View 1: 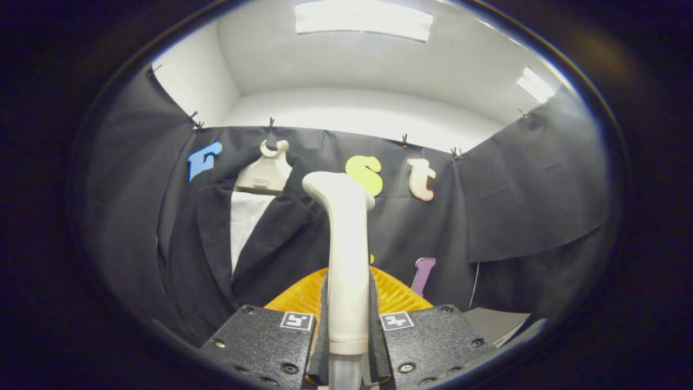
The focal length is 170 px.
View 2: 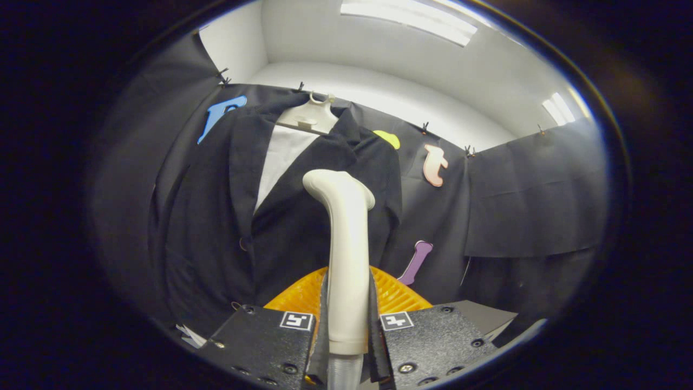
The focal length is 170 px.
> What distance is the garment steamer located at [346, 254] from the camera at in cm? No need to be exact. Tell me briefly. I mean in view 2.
12 cm, roughly.
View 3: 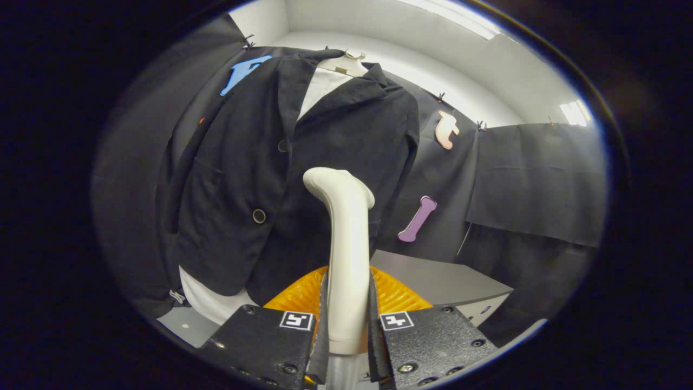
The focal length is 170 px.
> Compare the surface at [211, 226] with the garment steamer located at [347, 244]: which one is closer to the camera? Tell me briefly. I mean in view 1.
The garment steamer located at [347, 244], it seems.
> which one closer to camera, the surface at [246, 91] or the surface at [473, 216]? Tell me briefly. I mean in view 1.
The surface at [473, 216], by the look of it.
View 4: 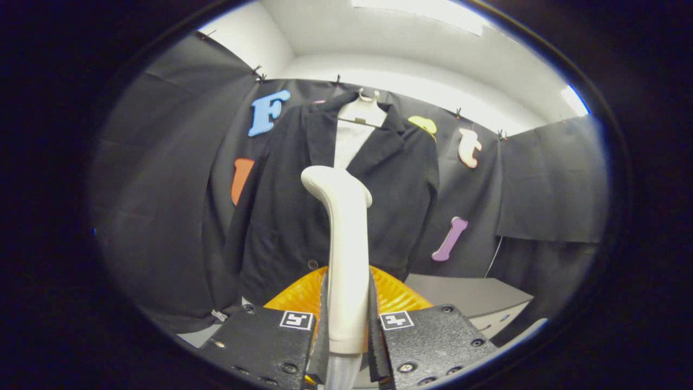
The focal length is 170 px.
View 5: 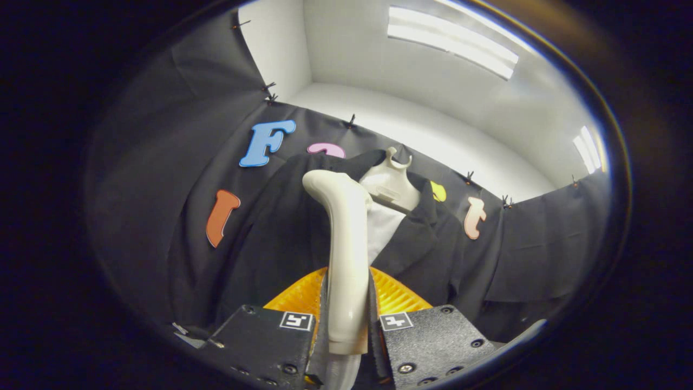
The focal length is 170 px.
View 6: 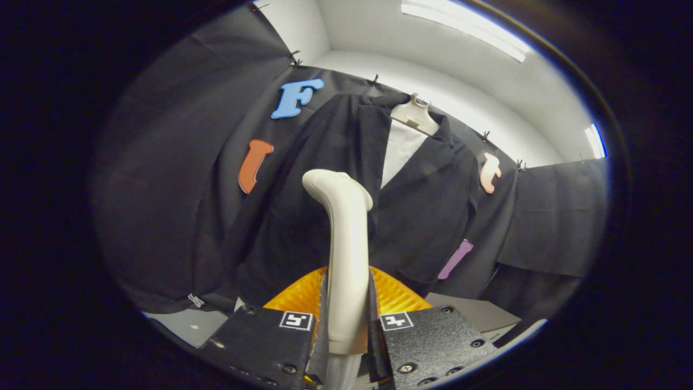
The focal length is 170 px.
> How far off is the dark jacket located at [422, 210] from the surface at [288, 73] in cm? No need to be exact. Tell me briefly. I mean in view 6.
Best guess: 113 cm.
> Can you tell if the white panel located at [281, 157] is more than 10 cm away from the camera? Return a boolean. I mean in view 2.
True
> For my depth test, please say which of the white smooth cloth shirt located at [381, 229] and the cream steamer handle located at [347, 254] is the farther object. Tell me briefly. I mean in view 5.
I think the white smooth cloth shirt.
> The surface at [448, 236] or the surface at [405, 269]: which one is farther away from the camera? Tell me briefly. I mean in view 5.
Looks like the surface at [448, 236].
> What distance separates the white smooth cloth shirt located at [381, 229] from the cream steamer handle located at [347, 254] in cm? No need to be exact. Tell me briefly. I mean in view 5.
About 14 cm apart.
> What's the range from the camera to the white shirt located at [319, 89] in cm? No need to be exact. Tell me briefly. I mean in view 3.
27 cm or so.
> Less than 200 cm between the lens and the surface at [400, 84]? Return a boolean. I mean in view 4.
True
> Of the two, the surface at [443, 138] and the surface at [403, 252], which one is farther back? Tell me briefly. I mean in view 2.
The surface at [443, 138], it's more distant.
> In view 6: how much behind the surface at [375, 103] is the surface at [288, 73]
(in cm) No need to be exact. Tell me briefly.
40 cm behind.
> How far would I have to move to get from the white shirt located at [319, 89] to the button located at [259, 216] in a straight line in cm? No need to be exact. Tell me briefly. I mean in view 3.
Just about 28 cm.
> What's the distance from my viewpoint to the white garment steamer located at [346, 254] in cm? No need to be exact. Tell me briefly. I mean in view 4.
It's roughly 12 cm from the lens.
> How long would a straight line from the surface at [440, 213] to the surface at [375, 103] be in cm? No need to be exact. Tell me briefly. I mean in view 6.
30 cm
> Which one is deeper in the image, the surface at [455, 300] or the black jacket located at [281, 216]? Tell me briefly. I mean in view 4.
The surface at [455, 300] is the more distant one.
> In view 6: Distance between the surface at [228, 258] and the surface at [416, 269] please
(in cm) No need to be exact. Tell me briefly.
Somewhere around 34 cm.
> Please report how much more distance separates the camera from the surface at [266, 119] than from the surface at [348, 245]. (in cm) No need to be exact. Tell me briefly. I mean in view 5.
68 cm behind.
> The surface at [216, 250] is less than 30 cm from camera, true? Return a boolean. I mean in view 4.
False
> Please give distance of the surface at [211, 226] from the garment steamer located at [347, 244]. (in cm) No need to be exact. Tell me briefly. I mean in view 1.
roughly 26 cm
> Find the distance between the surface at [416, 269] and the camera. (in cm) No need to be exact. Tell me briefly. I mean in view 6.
It's about 26 cm away.
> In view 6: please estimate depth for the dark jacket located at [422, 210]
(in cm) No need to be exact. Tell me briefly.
It's roughly 27 cm from the lens.
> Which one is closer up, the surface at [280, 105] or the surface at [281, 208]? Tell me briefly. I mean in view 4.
The surface at [281, 208] is closer to the camera.
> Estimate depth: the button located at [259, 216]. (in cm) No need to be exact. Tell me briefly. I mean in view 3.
Looks like 23 cm.
